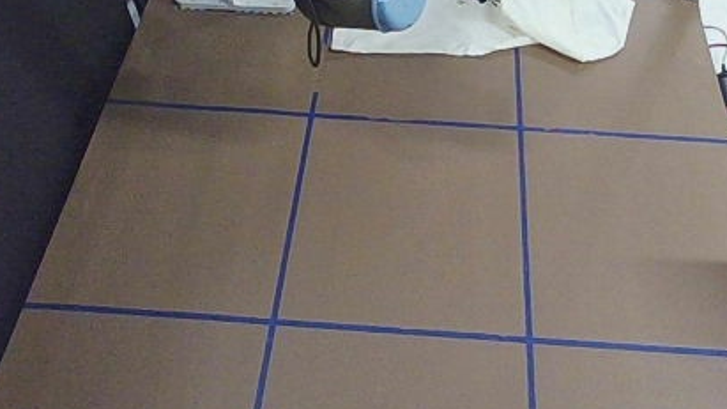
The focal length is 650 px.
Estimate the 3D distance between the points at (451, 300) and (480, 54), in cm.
53.1
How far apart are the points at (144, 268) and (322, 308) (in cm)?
30.7
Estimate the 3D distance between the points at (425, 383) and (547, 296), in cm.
24.0
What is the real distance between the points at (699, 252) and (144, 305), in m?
0.91
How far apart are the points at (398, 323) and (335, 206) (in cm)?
23.8
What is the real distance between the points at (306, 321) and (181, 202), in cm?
31.9
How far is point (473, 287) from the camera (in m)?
1.06
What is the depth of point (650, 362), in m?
0.99
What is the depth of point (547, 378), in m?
0.97
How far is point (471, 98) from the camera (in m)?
1.28
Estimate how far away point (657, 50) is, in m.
1.36
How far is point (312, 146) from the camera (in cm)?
121.6
